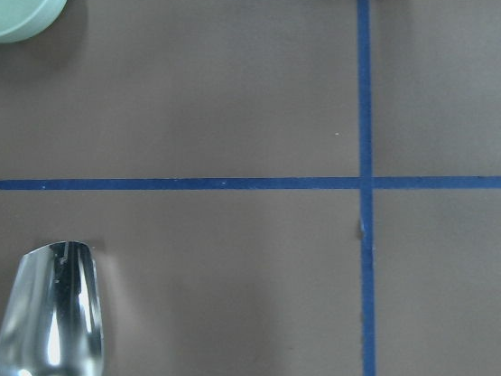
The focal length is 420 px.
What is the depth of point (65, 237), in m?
0.39
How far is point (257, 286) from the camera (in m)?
0.36
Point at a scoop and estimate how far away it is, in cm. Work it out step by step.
Pixel: (48, 357)
Edge pixels: (4, 319), (100, 319)
Size in the image = 100 - 4 = 96 px
Real size ~ 8.3 cm
Distance = focal length * real size / size in the image = 420 * 8.3 / 96 = 36.3 cm
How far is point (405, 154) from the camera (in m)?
0.34
